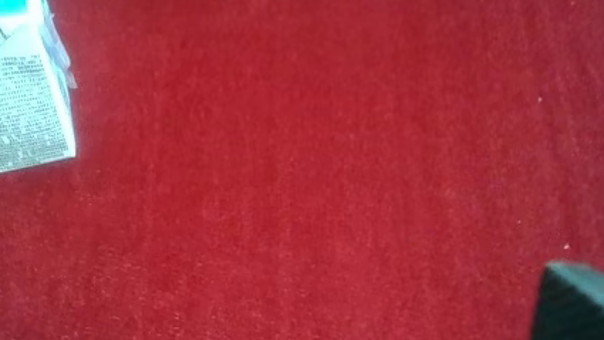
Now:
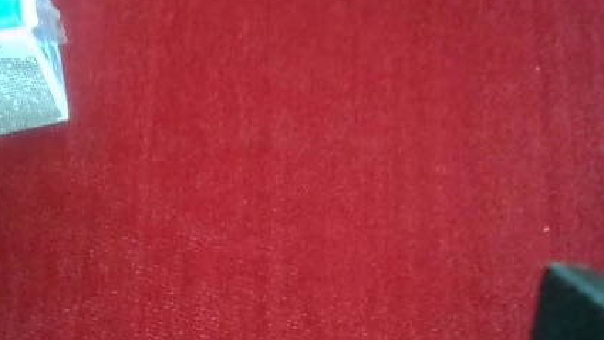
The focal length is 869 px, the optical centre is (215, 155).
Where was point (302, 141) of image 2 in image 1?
[307, 171]
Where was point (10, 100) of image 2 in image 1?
[17, 117]
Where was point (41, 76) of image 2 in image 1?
[47, 85]
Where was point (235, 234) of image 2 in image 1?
[241, 258]
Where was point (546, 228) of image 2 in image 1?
[566, 246]
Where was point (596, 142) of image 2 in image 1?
out of view
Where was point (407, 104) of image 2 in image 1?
[411, 135]
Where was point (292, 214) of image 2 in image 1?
[299, 238]
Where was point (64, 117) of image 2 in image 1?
[71, 153]
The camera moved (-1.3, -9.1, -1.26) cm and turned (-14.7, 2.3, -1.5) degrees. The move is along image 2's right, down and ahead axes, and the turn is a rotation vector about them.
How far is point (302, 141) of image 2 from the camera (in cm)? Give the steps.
Match in image 1: (307, 171)
Lens distortion: small
With the camera's turn undone = (307, 171) rotated by (14.7, -2.3, 1.5) degrees = (276, -54)
Disparity in y = -54 − 141 = -195 px
Pixels from centre = -54 − 155 = -209 px
Depth = (focal length × move down − pixels from centre × move ahead) / disparity = (869 × (-9.1) − (-209) × (-1.26)) / (-195) = (-7907.9 − 263.34) / (-195) = -8171.24 / (-195) = 41.9 cm
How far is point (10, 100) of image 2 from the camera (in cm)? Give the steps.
Match in image 1: (17, 117)
Lens distortion: small
With the camera's turn undone = (17, 117) rotated by (14.7, -2.3, 1.5) degrees = (-26, -122)
Disparity in y = -122 − 100 = -222 px
Pixels from centre = -122 − 155 = -277 px
Depth = (focal length × move down − pixels from centre × move ahead) / disparity = (869 × (-9.1) − (-277) × (-1.26)) / (-222) = (-7907.9 − 349.02) / (-222) = -8256.92 / (-222) = 37.2 cm
